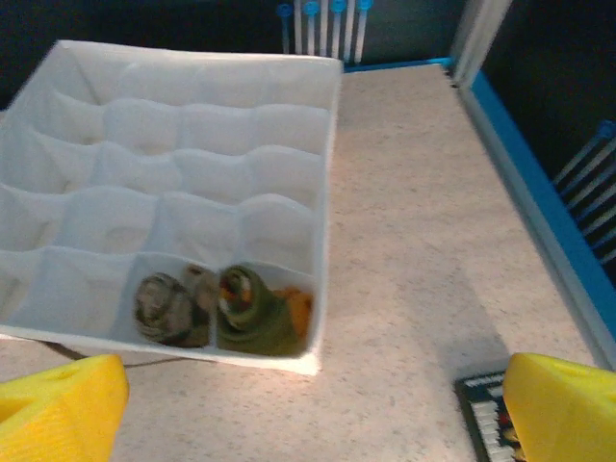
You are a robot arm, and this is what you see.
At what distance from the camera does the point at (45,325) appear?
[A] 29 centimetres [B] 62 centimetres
[A] 29 centimetres
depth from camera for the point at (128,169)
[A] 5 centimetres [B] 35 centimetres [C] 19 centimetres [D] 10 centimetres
[B] 35 centimetres
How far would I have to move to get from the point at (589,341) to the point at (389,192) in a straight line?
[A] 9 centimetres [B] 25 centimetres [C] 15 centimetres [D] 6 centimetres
[B] 25 centimetres
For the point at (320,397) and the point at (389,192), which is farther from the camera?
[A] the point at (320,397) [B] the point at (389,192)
[B] the point at (389,192)
